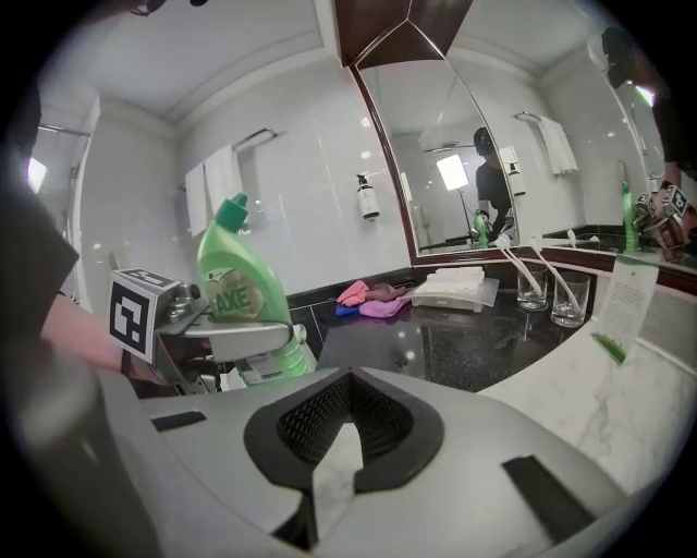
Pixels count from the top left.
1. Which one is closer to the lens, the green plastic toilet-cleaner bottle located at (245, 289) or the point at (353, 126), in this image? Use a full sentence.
Between the green plastic toilet-cleaner bottle located at (245, 289) and the point at (353, 126), the lens is nearest to the green plastic toilet-cleaner bottle located at (245, 289).
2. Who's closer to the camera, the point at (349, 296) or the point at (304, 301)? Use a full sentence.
Of the point at (349, 296) and the point at (304, 301), the shallower in depth is the point at (349, 296).
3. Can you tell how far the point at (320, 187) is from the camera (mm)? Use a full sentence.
The point at (320, 187) appears at a camera distance of 632 millimetres.
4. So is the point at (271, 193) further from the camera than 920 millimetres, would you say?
Nope
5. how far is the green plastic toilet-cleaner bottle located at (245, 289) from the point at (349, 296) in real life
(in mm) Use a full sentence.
The 3D distance between the point at (349, 296) and the green plastic toilet-cleaner bottle located at (245, 289) comes to 492 millimetres.
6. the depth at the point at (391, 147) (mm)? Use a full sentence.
The camera depth at the point at (391, 147) is 561 millimetres.
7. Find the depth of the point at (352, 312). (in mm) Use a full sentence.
The z-distance from the camera to the point at (352, 312) is 583 millimetres.
